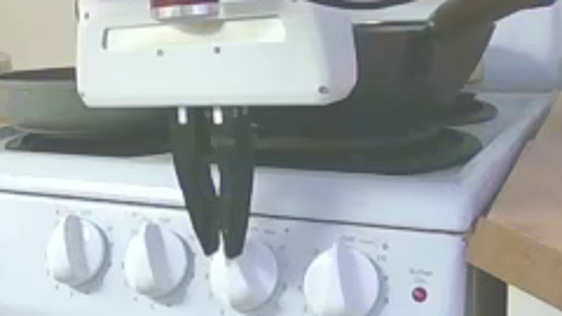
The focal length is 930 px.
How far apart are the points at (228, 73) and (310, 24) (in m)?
0.067
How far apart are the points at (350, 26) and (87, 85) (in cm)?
19.0
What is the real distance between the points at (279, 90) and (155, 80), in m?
0.093
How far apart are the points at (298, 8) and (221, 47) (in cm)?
6.3
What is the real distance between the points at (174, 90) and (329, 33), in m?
0.115
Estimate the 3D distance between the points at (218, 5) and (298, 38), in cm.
5.8
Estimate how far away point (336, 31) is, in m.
0.537
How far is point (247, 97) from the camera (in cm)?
56.5
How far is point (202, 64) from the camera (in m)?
0.581
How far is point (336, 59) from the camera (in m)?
0.533
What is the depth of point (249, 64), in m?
0.560
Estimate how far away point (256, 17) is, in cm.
55.7
